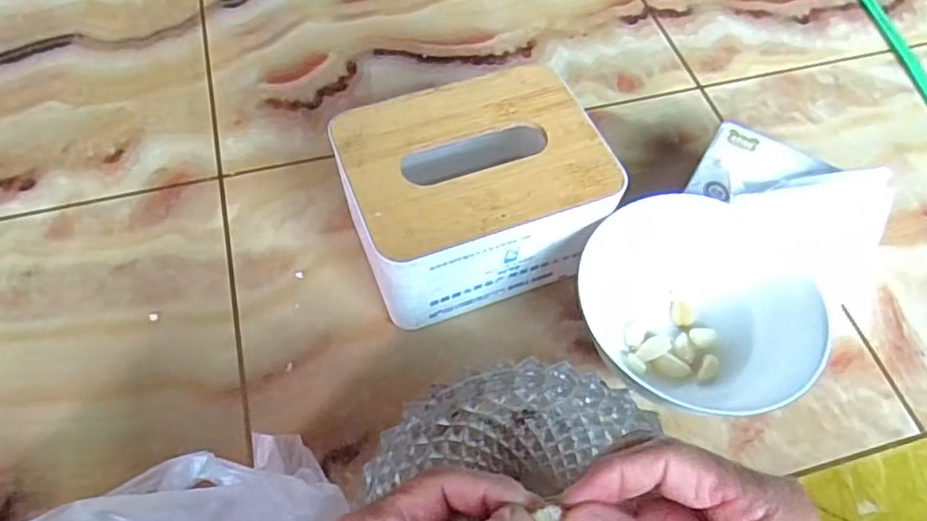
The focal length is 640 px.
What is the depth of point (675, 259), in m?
0.371
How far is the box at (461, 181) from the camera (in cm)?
42.4
